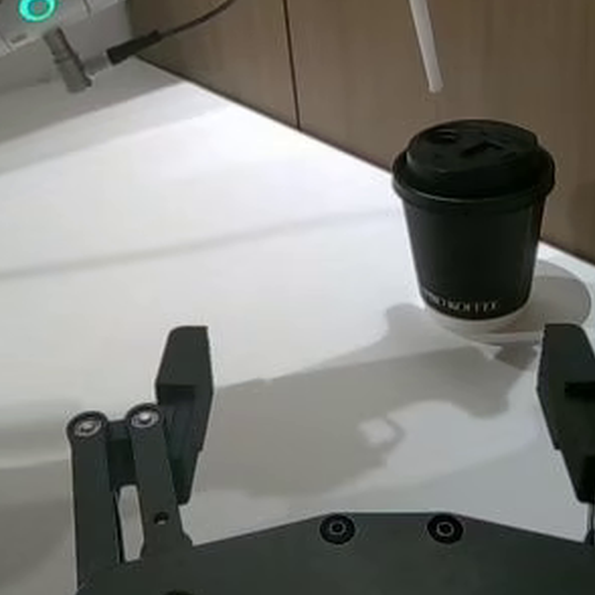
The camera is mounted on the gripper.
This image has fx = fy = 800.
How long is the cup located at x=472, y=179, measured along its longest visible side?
0.114 m.

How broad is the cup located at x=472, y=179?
0.075 m.

